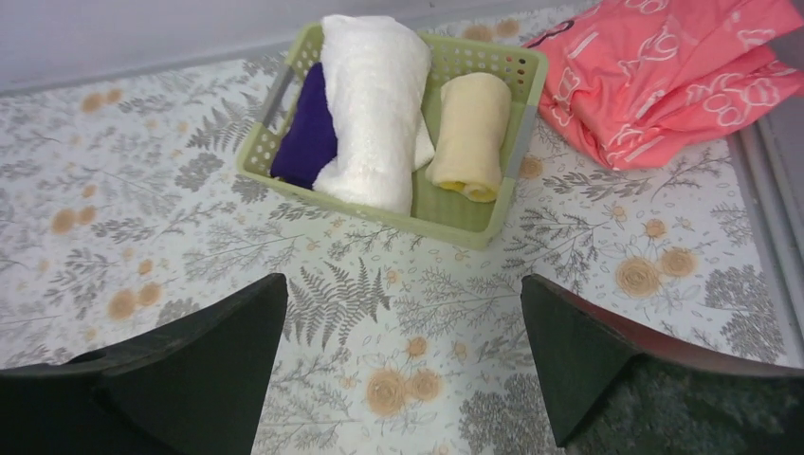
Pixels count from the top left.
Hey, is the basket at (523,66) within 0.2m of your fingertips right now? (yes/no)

No.

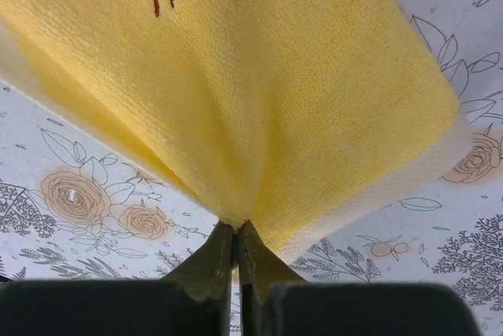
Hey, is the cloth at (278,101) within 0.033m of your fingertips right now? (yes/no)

No.

